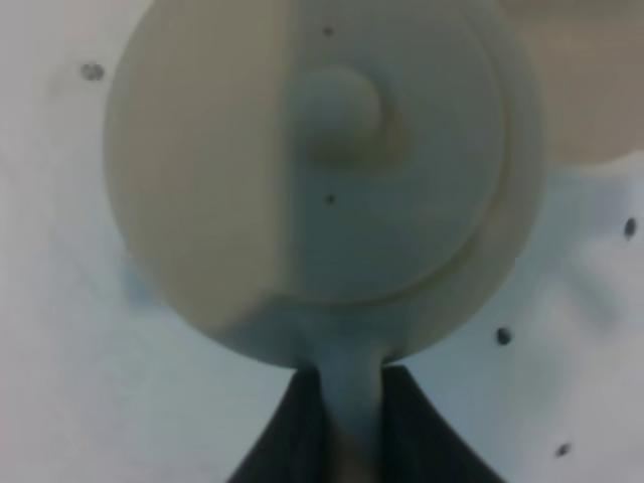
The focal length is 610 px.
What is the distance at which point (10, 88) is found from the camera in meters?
0.193

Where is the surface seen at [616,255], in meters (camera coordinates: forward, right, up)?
(0.279, 0.131, -0.006)

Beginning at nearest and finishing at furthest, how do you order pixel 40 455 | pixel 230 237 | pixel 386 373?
1. pixel 386 373
2. pixel 230 237
3. pixel 40 455

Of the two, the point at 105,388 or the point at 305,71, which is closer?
the point at 305,71

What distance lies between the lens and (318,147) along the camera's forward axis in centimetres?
16.8

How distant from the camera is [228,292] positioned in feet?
0.543

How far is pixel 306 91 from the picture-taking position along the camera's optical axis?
16.6 cm

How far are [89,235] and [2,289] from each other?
1.24 inches

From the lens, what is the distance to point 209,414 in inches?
9.03

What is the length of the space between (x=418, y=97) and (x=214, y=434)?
0.144 m

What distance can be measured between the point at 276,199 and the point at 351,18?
53mm

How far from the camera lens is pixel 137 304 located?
0.215 metres

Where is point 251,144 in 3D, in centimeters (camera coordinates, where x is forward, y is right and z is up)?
(16.4, -2.0, 2.6)

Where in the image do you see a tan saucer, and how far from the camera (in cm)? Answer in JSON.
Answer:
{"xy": [595, 91], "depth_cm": 24.5}

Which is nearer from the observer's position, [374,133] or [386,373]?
[386,373]

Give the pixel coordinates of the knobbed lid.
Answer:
(342, 112)

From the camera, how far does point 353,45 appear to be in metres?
0.167

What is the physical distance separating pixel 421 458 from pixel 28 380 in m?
0.168

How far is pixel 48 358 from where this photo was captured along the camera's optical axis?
20.9 cm
